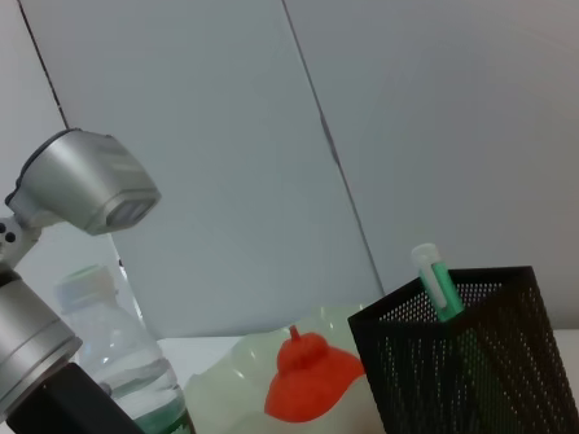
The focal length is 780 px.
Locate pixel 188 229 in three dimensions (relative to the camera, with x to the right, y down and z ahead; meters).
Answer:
(-0.118, 0.015, 0.914)

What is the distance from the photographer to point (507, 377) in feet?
1.238

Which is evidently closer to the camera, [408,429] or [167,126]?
[408,429]

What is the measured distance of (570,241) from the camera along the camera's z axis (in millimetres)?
602

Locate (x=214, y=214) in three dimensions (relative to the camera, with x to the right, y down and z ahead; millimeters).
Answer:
(-84, -3, 874)

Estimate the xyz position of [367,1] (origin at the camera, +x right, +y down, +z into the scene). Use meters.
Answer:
(0.065, -0.180, 0.654)

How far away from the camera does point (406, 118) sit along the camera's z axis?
0.667 meters

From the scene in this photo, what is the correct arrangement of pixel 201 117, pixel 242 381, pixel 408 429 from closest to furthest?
pixel 408 429 → pixel 242 381 → pixel 201 117

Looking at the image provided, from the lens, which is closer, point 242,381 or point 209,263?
point 242,381

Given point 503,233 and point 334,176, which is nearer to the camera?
point 503,233

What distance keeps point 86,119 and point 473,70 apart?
21.14 inches

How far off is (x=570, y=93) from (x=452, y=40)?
3.99 inches

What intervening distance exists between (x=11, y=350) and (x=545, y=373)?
0.835 feet

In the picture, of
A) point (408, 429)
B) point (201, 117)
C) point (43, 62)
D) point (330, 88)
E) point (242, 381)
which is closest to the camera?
point (408, 429)

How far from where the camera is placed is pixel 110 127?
0.943 meters

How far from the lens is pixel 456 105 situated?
2.062 feet

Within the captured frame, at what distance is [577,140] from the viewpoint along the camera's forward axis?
0.570 metres

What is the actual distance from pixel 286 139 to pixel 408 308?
0.362 metres

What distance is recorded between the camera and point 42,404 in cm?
34.8

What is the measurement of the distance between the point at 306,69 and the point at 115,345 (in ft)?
1.225

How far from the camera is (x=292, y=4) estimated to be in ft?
2.331

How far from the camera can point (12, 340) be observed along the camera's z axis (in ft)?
1.140

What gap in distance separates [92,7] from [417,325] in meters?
0.660
